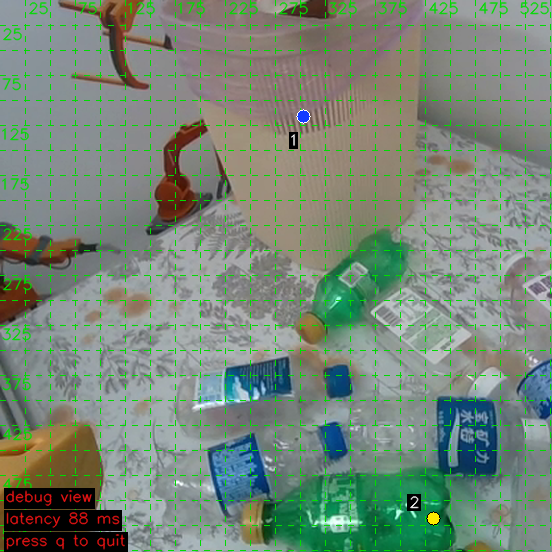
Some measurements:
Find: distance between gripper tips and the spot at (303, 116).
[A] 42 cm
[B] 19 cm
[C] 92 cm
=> A
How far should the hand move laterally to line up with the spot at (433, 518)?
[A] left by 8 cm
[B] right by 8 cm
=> B
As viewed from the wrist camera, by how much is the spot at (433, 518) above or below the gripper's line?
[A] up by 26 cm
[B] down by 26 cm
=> B
